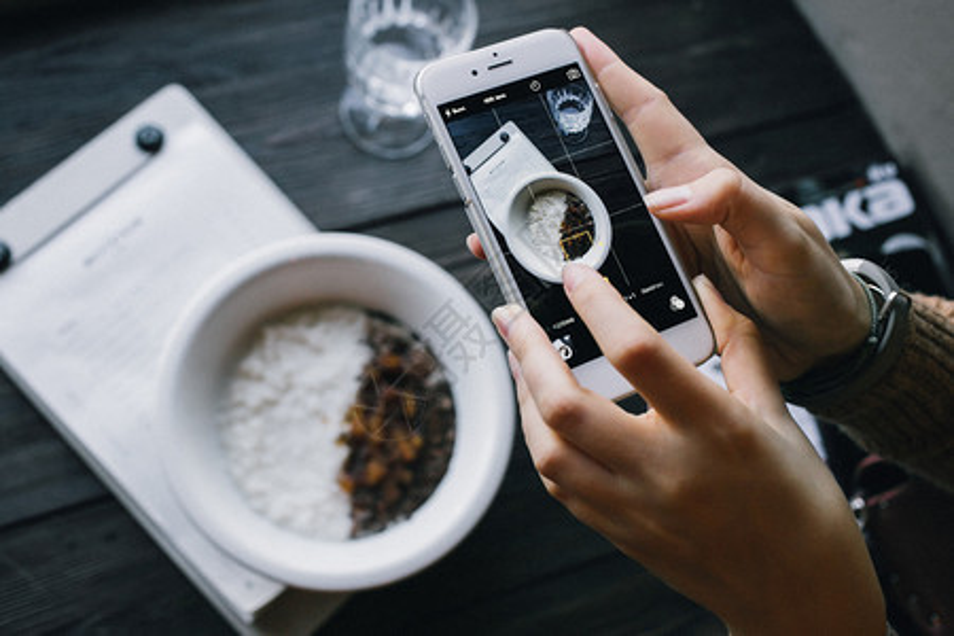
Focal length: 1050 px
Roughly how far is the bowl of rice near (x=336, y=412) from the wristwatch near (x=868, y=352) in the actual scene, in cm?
23.0
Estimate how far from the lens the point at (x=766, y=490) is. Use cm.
35.3
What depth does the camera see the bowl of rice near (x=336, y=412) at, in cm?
47.8
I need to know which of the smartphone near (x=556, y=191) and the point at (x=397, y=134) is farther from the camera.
point at (x=397, y=134)
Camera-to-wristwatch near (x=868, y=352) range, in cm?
42.2
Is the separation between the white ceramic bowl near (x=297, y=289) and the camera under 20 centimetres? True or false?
false
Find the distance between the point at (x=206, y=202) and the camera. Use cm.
50.8
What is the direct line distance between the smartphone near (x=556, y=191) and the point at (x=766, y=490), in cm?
13.8
